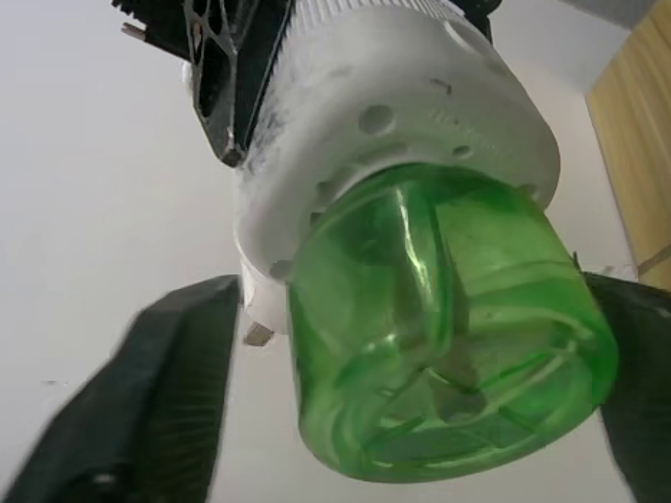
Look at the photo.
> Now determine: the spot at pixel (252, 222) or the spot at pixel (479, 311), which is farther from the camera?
spot at pixel (252, 222)
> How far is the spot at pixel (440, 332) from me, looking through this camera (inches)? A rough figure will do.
3
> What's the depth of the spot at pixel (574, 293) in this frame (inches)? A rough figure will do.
3
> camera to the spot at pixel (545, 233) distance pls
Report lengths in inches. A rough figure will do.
3
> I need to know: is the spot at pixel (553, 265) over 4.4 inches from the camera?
No
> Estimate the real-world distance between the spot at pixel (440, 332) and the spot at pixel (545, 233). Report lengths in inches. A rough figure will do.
1
